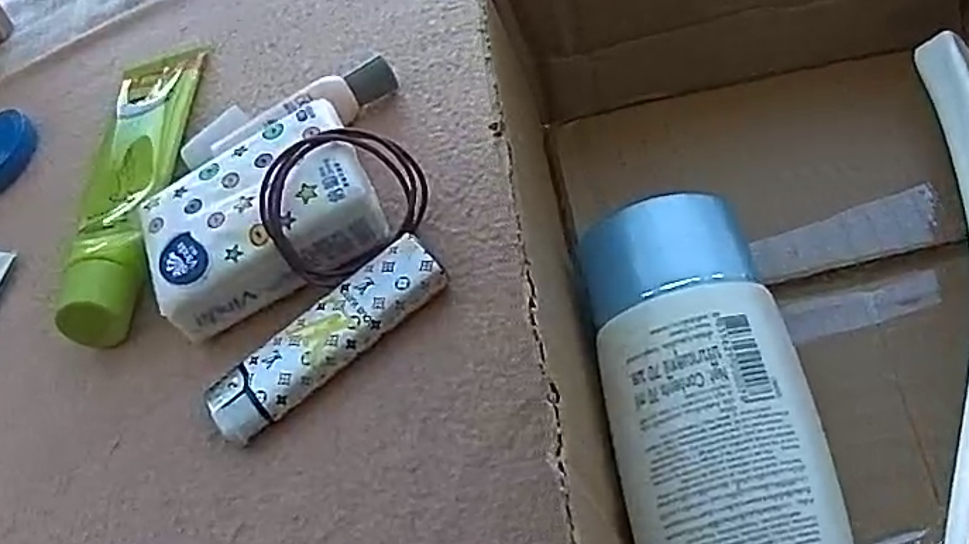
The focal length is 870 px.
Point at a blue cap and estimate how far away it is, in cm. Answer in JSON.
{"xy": [660, 245], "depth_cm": 20.6}
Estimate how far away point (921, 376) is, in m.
0.204
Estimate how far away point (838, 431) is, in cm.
20.5
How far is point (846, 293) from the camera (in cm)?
22.0
